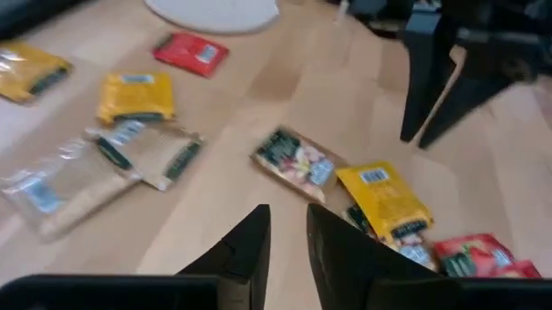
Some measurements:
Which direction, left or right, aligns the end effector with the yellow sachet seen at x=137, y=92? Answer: left
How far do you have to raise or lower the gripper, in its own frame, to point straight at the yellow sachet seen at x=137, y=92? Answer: 26 mm up
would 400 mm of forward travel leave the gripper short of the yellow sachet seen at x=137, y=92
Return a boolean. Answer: false
